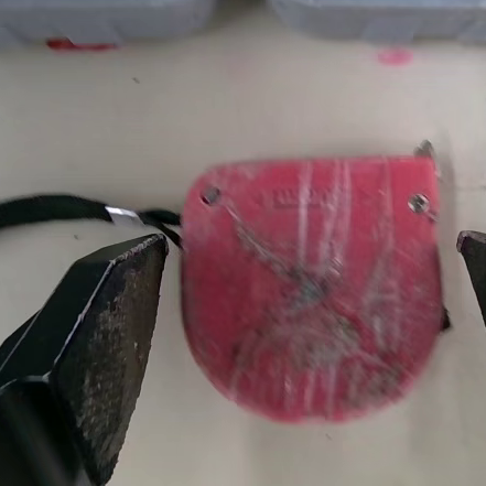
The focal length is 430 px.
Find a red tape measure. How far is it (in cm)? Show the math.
Location: (316, 298)
Endpoints: (307, 158), (315, 417)
Size in pixels = √((315 - 307)² + (417 - 158)²) = 259 px
Actual size ≈ 5.4 cm
Distance from the camera = focal length · actual size / size in pixels = 430 · 5.4 / 259 = 9.0 cm
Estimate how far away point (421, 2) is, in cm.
10.1
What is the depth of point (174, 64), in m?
0.113
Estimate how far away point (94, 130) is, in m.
0.108
